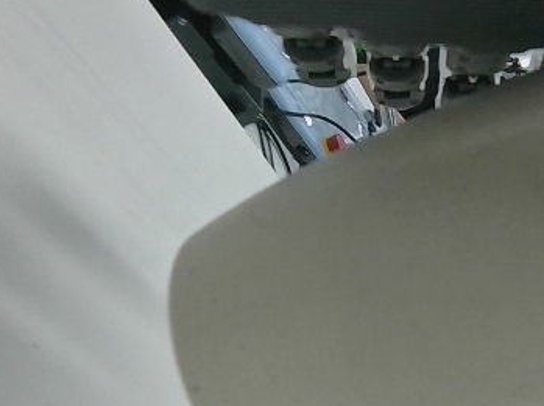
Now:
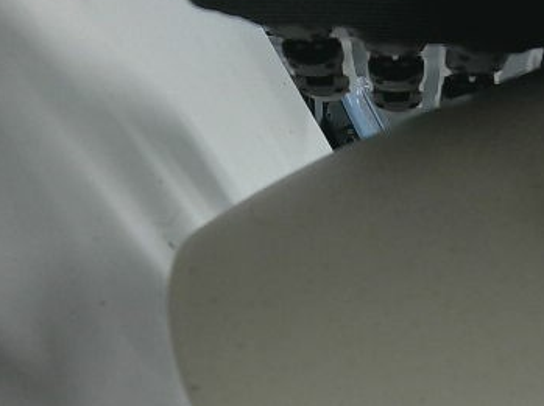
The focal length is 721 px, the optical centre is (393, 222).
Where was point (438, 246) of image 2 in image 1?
moved
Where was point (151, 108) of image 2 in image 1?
out of view
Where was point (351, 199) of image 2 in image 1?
moved
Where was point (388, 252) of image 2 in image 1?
moved
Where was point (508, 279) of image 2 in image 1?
moved
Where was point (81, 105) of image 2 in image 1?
out of view
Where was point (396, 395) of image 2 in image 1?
moved
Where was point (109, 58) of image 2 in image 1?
out of view
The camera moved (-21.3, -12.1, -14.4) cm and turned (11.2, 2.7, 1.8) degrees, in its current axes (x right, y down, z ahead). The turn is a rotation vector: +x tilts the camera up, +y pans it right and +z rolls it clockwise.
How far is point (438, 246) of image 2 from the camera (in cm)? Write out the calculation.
Same point in image 1: it moved, so can't triangulate
Depth by eye ≈ 11.1 cm
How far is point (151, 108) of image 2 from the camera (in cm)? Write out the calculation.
Same point in image 1: out of view, so can't triangulate
Depth by eye ≈ 25.8 cm
